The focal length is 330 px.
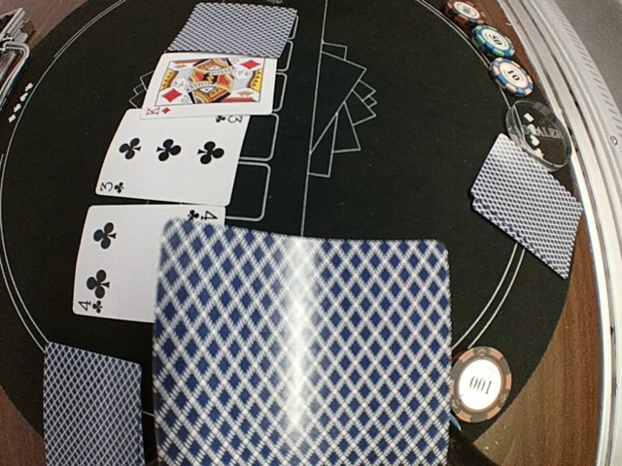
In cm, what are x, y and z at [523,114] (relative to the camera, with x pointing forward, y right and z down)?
(19.9, 15.2, -9.6)

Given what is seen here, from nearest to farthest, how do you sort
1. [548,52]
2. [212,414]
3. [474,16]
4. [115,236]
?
[212,414] < [115,236] < [474,16] < [548,52]

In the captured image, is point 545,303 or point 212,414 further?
point 545,303

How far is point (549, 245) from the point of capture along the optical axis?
175mm

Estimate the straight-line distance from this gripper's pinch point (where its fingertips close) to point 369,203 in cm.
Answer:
11.1

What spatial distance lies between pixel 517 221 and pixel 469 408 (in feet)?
0.37

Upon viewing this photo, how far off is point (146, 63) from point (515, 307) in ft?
0.95

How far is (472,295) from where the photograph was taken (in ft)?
0.53

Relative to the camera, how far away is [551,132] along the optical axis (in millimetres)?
197

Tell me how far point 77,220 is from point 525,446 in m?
0.29

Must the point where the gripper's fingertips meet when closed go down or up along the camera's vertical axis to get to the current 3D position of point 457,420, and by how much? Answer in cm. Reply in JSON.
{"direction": "down", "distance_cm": 3.5}

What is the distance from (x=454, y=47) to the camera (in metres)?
0.22

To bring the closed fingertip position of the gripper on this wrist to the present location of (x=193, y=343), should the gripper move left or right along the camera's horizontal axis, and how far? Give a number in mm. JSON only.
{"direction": "left", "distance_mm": 23}

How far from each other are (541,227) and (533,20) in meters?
0.28

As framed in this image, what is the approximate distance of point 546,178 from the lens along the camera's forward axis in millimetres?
188

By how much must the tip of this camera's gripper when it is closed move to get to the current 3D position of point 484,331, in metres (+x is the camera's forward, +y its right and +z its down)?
(0.064, 0.088, -0.005)

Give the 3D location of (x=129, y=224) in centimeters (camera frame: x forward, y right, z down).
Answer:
(15.6, -10.2, -1.0)

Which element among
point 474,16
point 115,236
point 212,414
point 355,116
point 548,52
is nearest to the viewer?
point 212,414

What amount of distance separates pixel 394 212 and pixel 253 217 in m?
0.07

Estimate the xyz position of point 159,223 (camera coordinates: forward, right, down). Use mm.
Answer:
(157, -84, -10)

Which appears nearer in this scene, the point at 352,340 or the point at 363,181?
the point at 352,340

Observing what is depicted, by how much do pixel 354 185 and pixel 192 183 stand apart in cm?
8.7

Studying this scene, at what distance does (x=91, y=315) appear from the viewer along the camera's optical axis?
140 mm

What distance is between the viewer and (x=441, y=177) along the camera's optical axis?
0.18 m

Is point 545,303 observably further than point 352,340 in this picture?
Yes

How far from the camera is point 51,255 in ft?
0.48

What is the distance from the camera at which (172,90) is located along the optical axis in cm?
18.1
